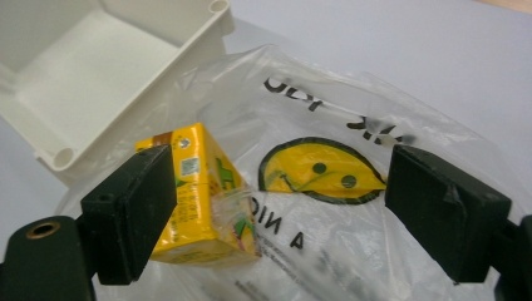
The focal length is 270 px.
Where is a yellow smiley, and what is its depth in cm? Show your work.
Location: (313, 166)
Edge pixels: (318, 199), (329, 140)
Size in the image = sqrt((329 - 318)^2 + (199 - 140)^2) = 60 px
True size ≈ 5.4 cm
Distance = focal length * true size / size in the image = 270 * 5.4 / 60 = 24.3 cm
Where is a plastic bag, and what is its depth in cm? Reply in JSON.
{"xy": [343, 253], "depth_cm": 20.2}
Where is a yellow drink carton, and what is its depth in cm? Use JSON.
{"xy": [207, 238], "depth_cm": 12.1}
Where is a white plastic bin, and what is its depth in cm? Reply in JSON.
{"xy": [97, 54], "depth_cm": 36.1}
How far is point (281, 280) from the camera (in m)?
0.202
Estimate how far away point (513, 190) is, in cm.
19.5
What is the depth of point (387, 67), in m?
0.270
